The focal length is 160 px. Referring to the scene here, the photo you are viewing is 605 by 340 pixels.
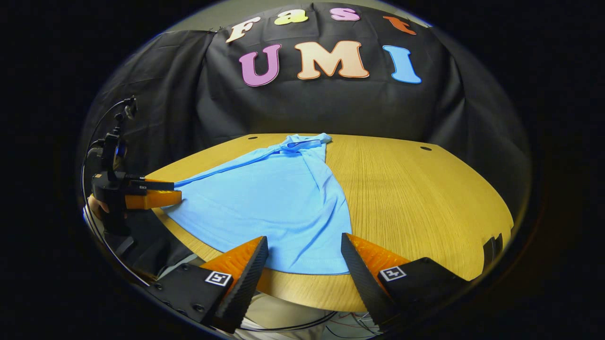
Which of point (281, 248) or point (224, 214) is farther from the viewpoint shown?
point (224, 214)

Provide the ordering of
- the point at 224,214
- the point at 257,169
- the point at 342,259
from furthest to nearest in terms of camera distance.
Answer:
the point at 257,169, the point at 224,214, the point at 342,259

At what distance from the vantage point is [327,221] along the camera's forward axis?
0.597 feet

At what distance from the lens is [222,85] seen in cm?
73.5

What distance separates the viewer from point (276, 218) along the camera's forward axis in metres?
0.195

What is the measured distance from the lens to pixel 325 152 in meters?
0.457

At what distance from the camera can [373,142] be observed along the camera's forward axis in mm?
578

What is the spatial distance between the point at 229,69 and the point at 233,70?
0.043 meters

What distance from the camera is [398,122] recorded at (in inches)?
23.87

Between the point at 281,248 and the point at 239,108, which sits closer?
the point at 281,248

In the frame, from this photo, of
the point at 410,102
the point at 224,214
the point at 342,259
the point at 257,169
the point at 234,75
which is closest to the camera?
the point at 342,259

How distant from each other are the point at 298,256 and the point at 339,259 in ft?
0.140

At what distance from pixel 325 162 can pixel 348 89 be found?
0.520m

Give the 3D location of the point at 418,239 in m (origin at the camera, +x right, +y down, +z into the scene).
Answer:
(0.145, 0.092, 0.130)

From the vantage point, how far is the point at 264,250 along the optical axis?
0.124m

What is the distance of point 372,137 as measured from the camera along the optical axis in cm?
66.5

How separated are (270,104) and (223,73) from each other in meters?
0.481

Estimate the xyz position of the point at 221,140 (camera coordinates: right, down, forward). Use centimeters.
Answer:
(-56.6, -27.0, 92.0)

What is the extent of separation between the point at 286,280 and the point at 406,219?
0.176 metres

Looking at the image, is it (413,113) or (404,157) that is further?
(413,113)

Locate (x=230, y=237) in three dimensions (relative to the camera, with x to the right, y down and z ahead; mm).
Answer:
(-91, 91, 159)

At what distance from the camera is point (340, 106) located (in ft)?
2.188

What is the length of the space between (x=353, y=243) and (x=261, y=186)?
210mm
